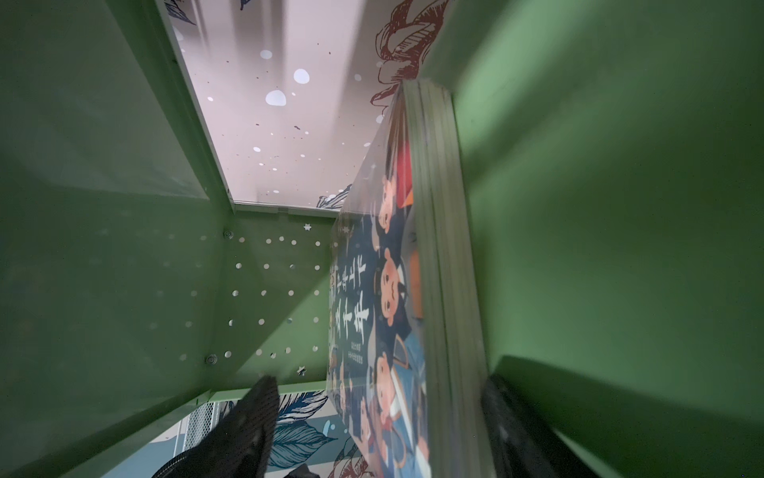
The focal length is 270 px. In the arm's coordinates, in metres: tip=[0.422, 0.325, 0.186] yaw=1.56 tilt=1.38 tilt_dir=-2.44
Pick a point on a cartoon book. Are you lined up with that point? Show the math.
Cartoon book: pixel (391, 296)
Spot straight below the gripper: (416, 386)
Gap right in the image ≈ -0.020 m
Gap up in the image ≈ 0.034 m
Image right, in the arm's axes = (cos(yaw), sin(yaw)) = (cos(1.56), sin(1.56)) = (0.011, 1.000)
Image up, in the arm's axes = (-sin(yaw), cos(yaw)) = (-1.000, 0.011)
Move = gap right × image right + gap up × image up = -0.020 × (0.011, 1.000) + 0.034 × (-1.000, 0.011) = (-0.034, -0.020) m
New position = tip + move = (0.422, 0.325) + (-0.034, -0.020) = (0.388, 0.305) m
Distance to move = √((-0.034)² + (-0.020)²) = 0.039 m
Lined up (within 0.02 m)? 0.039 ≥ 0.02, so no
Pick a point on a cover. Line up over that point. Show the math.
Cover: pixel (375, 374)
Spot straight below the gripper: (416, 386)
Gap right in the image ≈ -0.049 m
Gap up in the image ≈ 0.000 m
Image right, in the arm's axes = (cos(yaw), sin(yaw)) = (cos(1.56), sin(1.56)) = (0.011, 1.000)
Image up, in the arm's axes = (-sin(yaw), cos(yaw)) = (-1.000, 0.011)
Move = gap right × image right + gap up × image up = -0.049 × (0.011, 1.000) + 0.000 × (-1.000, 0.011) = (-0.001, -0.049) m
New position = tip + move = (0.422, 0.325) + (-0.001, -0.049) = (0.421, 0.276) m
Distance to move = √((-0.001)² + (-0.049)²) = 0.049 m
Lined up before moving (within 0.02 m)? 0.049 ≥ 0.02, so no
